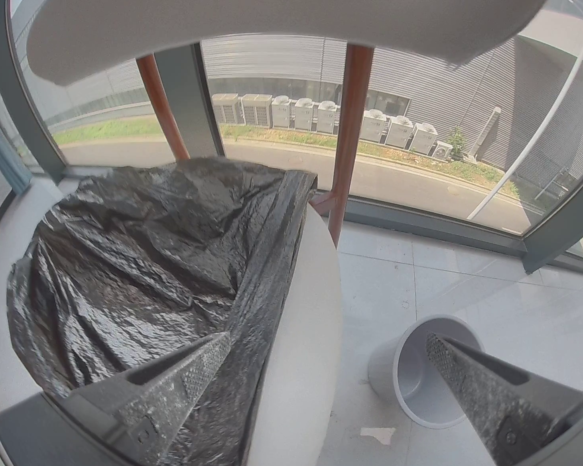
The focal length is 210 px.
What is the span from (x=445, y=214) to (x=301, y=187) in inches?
31.16

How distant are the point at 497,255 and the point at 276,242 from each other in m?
1.045

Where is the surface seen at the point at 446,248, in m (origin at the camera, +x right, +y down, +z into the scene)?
(0.617, 0.064, 0.694)

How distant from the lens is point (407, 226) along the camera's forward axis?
71.6cm

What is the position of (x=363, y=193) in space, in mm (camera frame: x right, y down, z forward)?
(278, -155, 769)

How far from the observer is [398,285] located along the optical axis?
62.4 centimetres

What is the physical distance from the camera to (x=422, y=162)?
0.580 metres

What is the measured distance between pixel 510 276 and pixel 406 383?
2.336ft

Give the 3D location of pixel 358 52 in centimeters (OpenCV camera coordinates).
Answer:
(5.6, -16.8, 14.8)

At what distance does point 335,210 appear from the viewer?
0.345m

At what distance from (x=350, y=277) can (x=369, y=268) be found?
7.8 centimetres

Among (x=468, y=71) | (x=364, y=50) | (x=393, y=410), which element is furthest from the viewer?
(x=393, y=410)

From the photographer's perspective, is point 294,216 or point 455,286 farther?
point 455,286

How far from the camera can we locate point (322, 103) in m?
0.531

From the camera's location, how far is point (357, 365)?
0.497 meters

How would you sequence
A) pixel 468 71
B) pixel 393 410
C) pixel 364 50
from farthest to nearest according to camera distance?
pixel 393 410
pixel 468 71
pixel 364 50

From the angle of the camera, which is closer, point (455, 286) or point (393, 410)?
point (393, 410)

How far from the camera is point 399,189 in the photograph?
0.702m

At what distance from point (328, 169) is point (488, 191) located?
631 millimetres

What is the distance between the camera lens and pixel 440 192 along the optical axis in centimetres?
65.1

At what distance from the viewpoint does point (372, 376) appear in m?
0.446

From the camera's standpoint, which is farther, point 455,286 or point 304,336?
point 455,286

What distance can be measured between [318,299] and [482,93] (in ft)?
2.135
